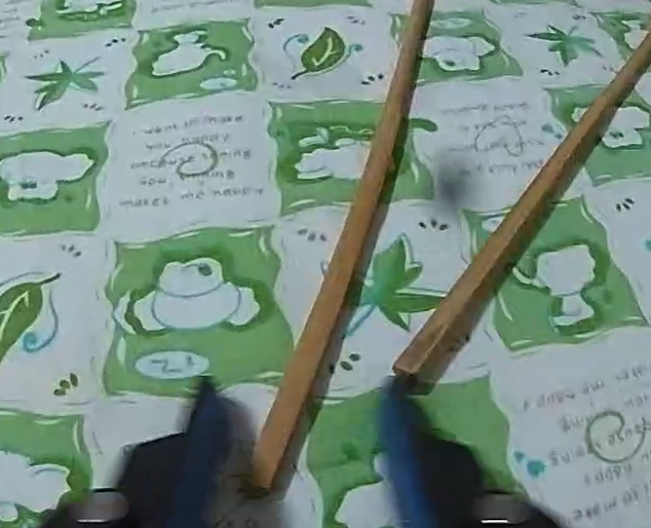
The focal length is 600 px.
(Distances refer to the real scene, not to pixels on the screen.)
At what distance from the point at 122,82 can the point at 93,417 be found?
0.117 metres

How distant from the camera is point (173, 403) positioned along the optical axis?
127mm

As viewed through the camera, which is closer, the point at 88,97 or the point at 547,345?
the point at 547,345

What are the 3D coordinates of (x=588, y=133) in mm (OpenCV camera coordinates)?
(87, -42, 182)

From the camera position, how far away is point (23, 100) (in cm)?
18.4

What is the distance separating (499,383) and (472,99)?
9.8 centimetres

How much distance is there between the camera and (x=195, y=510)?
0.273 ft

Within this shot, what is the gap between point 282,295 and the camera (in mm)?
144

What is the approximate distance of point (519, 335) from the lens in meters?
0.140

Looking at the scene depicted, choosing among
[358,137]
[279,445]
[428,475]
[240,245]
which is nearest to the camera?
[428,475]

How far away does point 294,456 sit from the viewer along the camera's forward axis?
122 millimetres

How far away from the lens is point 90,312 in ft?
0.454

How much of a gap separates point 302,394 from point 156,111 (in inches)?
4.07

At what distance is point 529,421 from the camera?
0.128 meters

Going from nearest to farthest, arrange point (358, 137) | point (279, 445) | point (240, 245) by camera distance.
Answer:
1. point (279, 445)
2. point (240, 245)
3. point (358, 137)

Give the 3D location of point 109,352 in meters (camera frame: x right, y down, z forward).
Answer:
(-0.050, 0.021, 0.133)

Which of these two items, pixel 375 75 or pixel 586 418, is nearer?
pixel 586 418

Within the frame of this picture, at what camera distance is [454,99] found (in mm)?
187

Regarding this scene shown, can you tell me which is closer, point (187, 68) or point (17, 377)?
point (17, 377)

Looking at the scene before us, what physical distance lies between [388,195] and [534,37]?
10.6 cm

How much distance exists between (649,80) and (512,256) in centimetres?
11.6

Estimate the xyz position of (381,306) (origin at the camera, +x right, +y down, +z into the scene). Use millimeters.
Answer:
(13, 10, 144)

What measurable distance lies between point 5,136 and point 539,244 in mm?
167
